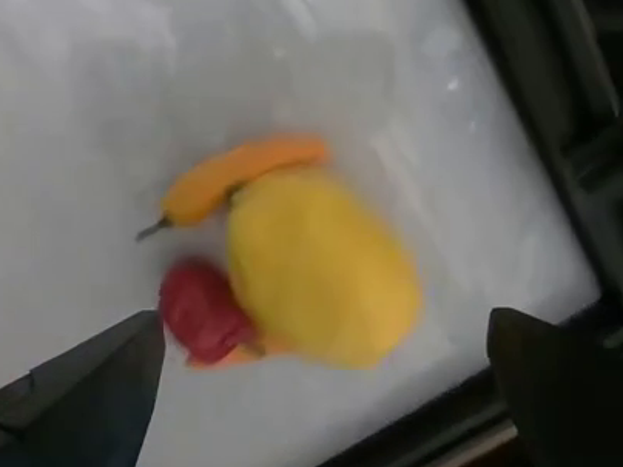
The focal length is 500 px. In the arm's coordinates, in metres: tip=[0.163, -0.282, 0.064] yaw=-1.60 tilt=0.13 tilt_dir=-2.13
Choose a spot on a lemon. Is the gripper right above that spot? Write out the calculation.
Lemon: at (319, 268)
Where the gripper would land: (298, 259)
Offset right in the picture ≈ 0.006 m
Offset up in the picture ≈ -0.003 m
Picture right, in the arm's axes = (cos(yaw), sin(yaw)) = (cos(-1.60), sin(-1.60)) = (-0.029, -1.000)
Picture up, in the arm's axes = (-sin(yaw), cos(yaw)) = (1.000, -0.029)
Move = offset right × picture right + offset up × picture up = 0.006 × (-0.029, -1.000) + (-0.003) × (1.000, -0.029) = (-0.003, -0.006) m
Target = tip + move = (0.163, -0.282) + (-0.003, -0.006) = (0.160, -0.288) m
Distance to move = √((-0.003)² + (-0.006)²) = 0.007 m
Lined up (within 0.02 m)? 0.007 < 0.02, so yes
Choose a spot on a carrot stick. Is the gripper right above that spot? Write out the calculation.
Carrot stick: at (241, 170)
Where the gripper would land: (298, 259)
Offset right in the picture ≈ -0.015 m
Offset up in the picture ≈ 0.019 m
Picture right, in the arm's axes = (cos(yaw), sin(yaw)) = (cos(-1.60), sin(-1.60)) = (-0.029, -1.000)
Picture up, in the arm's axes = (-sin(yaw), cos(yaw)) = (1.000, -0.029)
Move = offset right × picture right + offset up × picture up = -0.015 × (-0.029, -1.000) + 0.019 × (1.000, -0.029) = (0.019, 0.014) m
Target = tip + move = (0.163, -0.282) + (0.019, 0.014) = (0.182, -0.268) m
Distance to move = √(0.019² + 0.014²) = 0.024 m
Lined up (within 0.02 m)? 0.024 ≥ 0.02, so no
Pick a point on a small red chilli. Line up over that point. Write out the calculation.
Small red chilli: at (204, 310)
Where the gripper would land: (298, 259)
Offset right in the picture ≈ -0.028 m
Offset up in the picture ≈ -0.031 m
Picture right, in the arm's axes = (cos(yaw), sin(yaw)) = (cos(-1.60), sin(-1.60)) = (-0.029, -1.000)
Picture up, in the arm's axes = (-sin(yaw), cos(yaw)) = (1.000, -0.029)
Move = offset right × picture right + offset up × picture up = -0.028 × (-0.029, -1.000) + (-0.031) × (1.000, -0.029) = (-0.030, 0.029) m
Target = tip + move = (0.163, -0.282) + (-0.030, 0.029) = (0.133, -0.253) m
Distance to move = √((-0.030)² + 0.029²) = 0.042 m
Lined up already (within 0.02 m)? 0.042 ≥ 0.02, so no
